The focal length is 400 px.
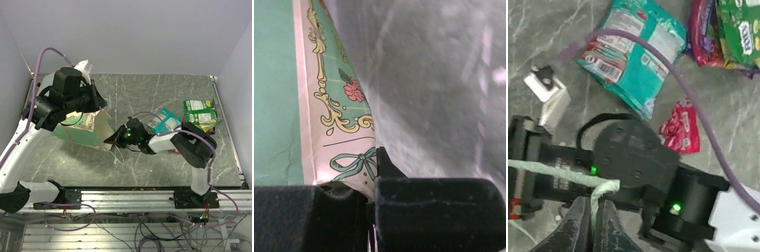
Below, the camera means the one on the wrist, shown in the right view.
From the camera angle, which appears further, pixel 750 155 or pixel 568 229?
pixel 750 155

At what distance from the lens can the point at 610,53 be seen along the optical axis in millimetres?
535

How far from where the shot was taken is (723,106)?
688mm

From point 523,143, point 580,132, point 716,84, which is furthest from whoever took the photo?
point 716,84

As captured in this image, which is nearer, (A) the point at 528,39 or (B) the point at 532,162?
(B) the point at 532,162

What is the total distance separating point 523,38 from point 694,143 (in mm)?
296

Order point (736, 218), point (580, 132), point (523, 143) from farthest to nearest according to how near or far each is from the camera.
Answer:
point (580, 132) > point (523, 143) > point (736, 218)

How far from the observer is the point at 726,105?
2.274 feet

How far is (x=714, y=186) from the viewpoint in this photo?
0.368m

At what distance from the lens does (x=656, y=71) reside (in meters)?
0.578

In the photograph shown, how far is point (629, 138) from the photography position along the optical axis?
1.050 ft

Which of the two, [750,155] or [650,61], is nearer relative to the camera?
[650,61]

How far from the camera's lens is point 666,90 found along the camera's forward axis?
24.60 inches

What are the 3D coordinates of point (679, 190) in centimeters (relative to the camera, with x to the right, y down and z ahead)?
(4.3, 6.1, 37.9)

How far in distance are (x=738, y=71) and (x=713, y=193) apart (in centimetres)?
36.7

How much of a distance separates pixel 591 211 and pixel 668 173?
0.189 metres

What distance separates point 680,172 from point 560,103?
13.8 centimetres

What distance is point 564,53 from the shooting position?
535 mm

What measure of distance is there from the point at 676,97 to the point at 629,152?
1.087 ft

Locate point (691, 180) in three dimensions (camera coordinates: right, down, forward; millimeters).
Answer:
(54, 52, 379)

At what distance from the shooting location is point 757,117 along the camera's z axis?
2.403ft

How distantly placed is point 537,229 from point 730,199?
25.1 cm

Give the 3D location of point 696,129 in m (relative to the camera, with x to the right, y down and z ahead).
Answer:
(0.096, 0.006, 0.630)
